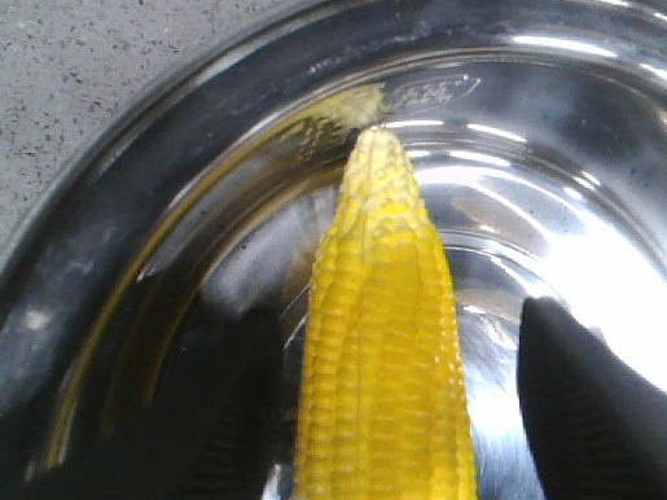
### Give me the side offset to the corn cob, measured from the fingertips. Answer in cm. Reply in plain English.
Close to 0.4 cm to the left.

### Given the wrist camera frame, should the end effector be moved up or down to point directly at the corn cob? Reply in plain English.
Shift down.

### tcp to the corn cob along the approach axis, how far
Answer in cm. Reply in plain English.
1.8 cm or so.

